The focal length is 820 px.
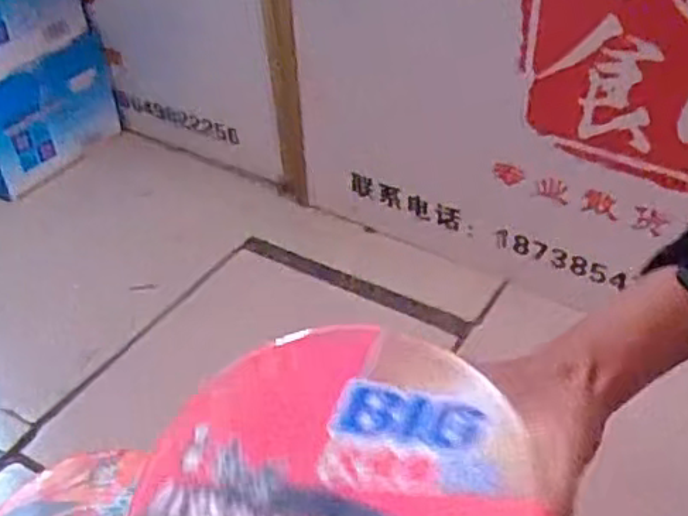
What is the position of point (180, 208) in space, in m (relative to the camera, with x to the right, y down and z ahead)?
(-0.209, -0.063, 1.066)

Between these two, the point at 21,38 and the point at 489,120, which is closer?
the point at 489,120

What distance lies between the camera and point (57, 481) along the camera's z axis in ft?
1.704

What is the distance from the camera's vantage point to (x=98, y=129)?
117.1cm

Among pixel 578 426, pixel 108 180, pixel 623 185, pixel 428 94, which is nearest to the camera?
pixel 578 426

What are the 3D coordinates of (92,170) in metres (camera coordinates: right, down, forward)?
(-0.342, -0.119, 1.141)

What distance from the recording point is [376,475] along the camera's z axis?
27.9 centimetres

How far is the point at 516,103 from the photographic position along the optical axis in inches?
31.58

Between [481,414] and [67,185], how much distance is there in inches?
37.70

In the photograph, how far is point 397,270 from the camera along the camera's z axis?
39.53 inches

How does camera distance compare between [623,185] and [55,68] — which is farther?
[55,68]

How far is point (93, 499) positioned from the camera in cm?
51.0

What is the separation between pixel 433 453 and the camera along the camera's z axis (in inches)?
10.98

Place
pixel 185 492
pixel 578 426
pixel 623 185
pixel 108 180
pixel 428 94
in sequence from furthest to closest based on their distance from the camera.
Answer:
pixel 108 180, pixel 428 94, pixel 623 185, pixel 578 426, pixel 185 492

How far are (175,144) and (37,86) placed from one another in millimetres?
189

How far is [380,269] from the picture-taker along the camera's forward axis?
1013 mm

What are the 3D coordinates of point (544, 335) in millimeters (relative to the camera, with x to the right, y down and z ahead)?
(218, 85, 885)

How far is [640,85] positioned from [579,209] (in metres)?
0.155

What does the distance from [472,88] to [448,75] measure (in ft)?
0.109

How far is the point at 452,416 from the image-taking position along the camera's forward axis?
28.3 cm

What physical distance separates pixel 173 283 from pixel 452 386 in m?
0.745

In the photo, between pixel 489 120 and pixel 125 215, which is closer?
pixel 489 120

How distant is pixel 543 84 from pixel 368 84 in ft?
0.683
